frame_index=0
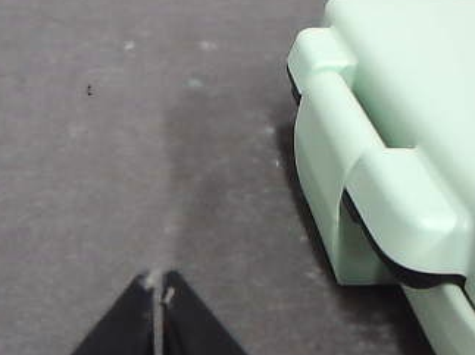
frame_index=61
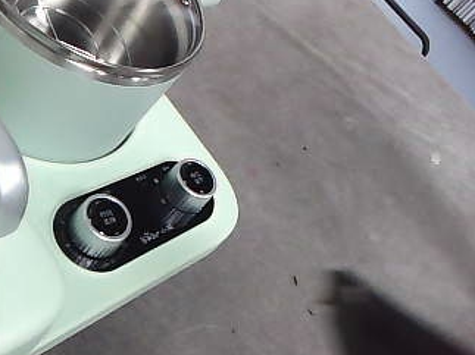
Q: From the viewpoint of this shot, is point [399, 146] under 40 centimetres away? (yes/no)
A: No.
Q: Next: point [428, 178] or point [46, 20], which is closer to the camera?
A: point [46, 20]
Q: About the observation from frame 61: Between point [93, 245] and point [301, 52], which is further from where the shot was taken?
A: point [301, 52]
